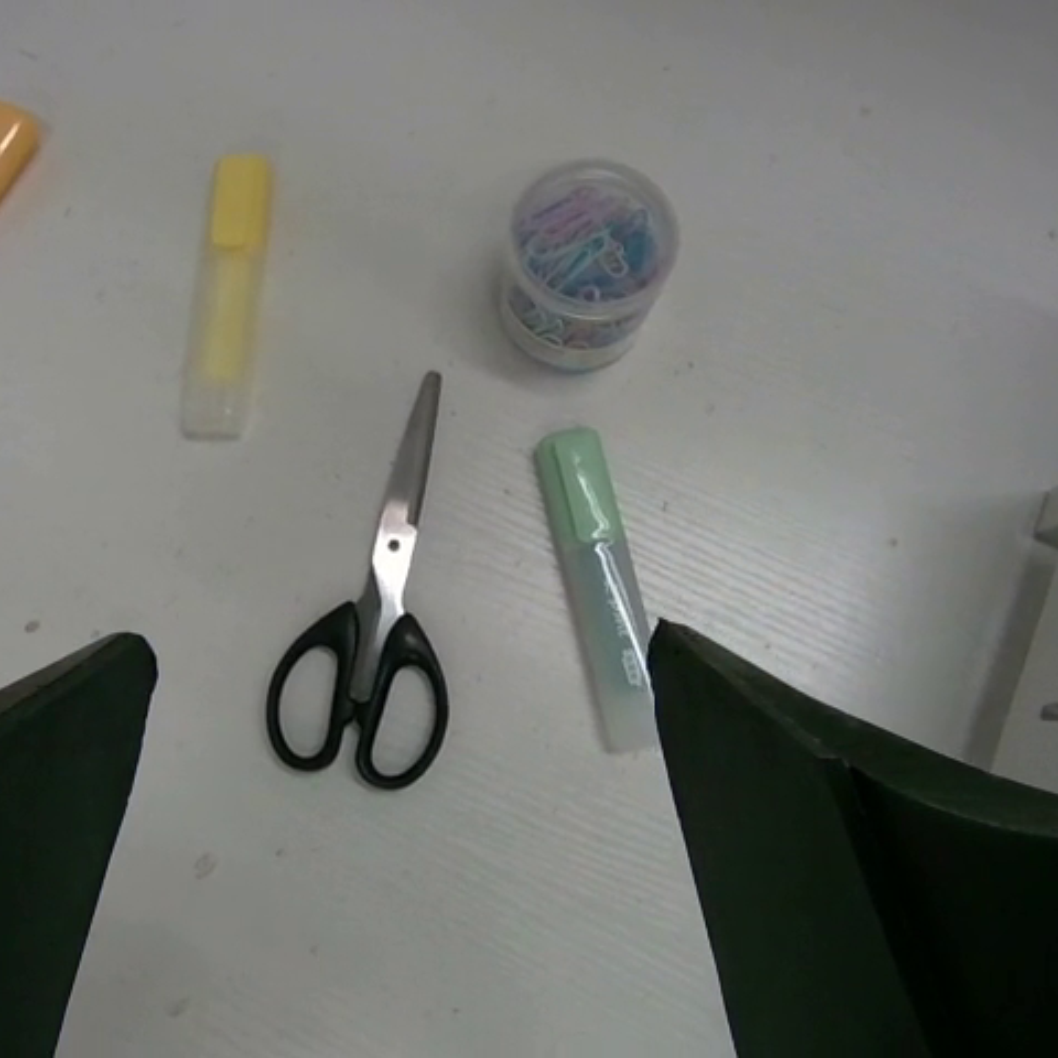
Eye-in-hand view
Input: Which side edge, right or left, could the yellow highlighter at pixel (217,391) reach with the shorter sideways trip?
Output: left
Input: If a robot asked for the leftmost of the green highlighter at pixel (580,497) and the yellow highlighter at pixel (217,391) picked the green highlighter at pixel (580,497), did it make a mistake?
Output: yes
